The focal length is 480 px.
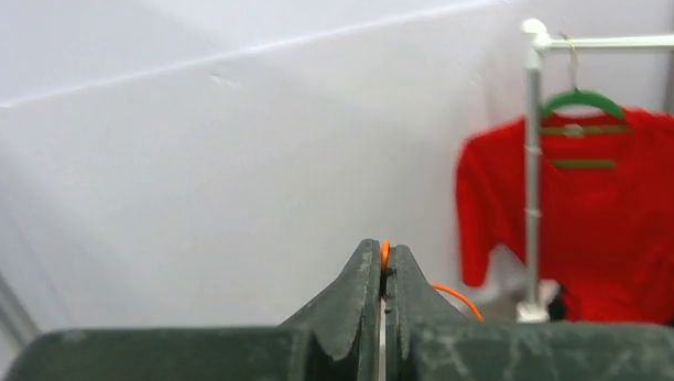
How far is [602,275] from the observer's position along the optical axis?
0.816 meters

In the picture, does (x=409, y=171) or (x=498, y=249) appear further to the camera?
(x=498, y=249)

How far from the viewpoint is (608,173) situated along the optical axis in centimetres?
67.8

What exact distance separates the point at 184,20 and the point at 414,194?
0.445 m

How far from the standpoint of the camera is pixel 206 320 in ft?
2.650

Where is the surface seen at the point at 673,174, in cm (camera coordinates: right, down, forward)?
(47.5, -2.3, 62.1)

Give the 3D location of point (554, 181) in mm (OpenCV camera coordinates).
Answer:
(352, -15, 736)

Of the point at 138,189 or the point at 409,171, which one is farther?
the point at 409,171

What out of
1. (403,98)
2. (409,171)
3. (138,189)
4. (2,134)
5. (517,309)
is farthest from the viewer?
(517,309)

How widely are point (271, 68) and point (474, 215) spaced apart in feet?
1.434

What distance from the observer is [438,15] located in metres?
0.711

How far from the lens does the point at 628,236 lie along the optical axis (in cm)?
71.6

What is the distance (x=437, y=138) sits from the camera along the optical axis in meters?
0.796

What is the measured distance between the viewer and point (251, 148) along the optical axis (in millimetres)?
714

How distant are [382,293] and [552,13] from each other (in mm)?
813

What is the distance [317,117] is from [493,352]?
704 millimetres

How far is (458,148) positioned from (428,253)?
21.2cm

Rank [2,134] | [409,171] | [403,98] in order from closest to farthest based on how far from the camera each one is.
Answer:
[2,134] → [403,98] → [409,171]

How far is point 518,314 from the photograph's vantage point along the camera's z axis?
0.893 metres

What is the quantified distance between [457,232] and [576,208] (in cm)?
22.6

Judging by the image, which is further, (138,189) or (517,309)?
(517,309)

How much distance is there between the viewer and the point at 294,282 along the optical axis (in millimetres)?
828

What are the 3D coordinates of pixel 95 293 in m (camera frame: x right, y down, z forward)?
(-0.352, 0.151, 0.735)
